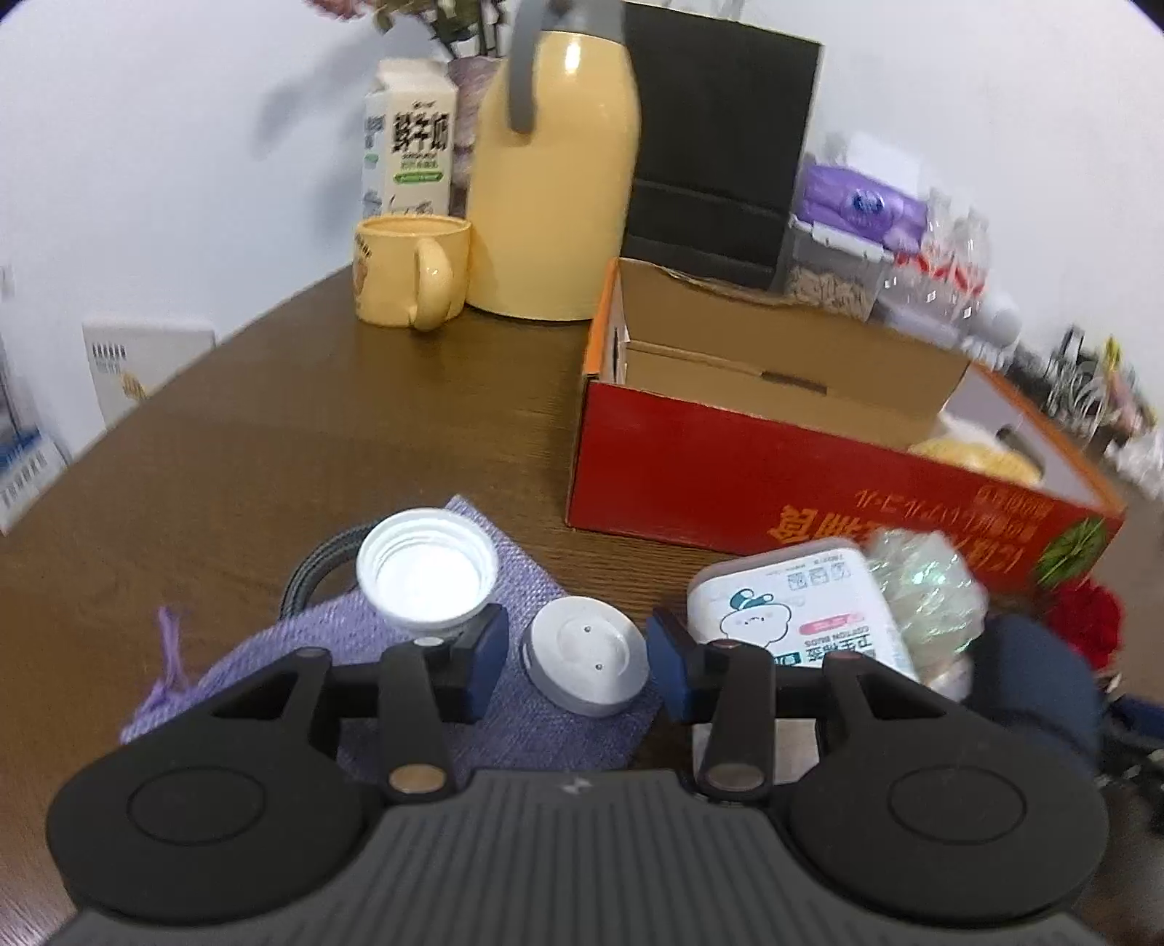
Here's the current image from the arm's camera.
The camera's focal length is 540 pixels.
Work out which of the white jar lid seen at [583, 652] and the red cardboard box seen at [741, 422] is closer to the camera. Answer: the white jar lid
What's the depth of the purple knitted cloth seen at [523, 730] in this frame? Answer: around 133 millimetres
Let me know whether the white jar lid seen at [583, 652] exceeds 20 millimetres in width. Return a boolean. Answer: true
